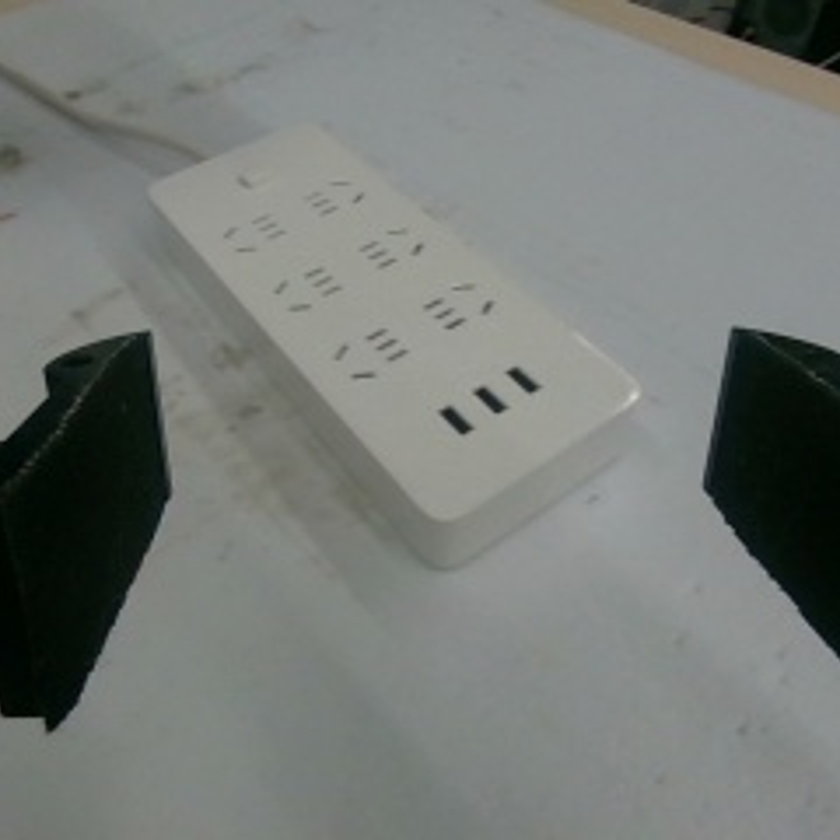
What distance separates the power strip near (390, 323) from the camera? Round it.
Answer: Roughly 27 centimeters
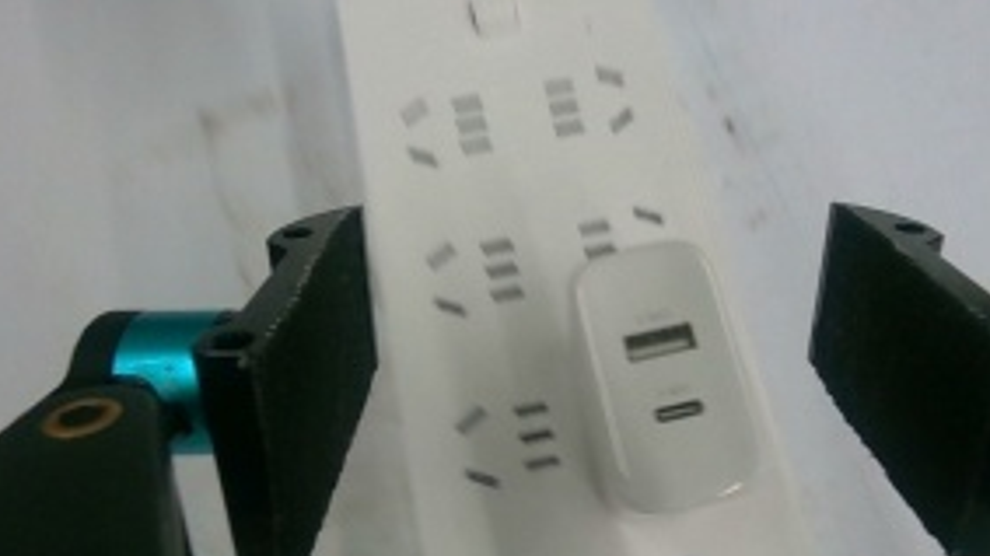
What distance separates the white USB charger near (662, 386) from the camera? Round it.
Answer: Roughly 18 centimeters
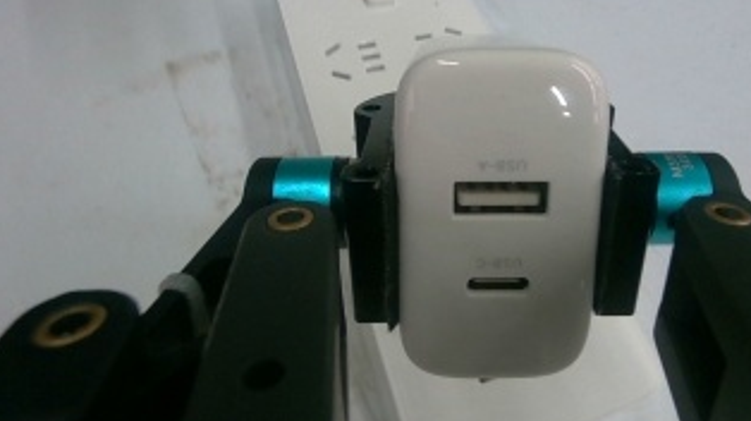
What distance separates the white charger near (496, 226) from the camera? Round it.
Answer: Roughly 9 centimeters
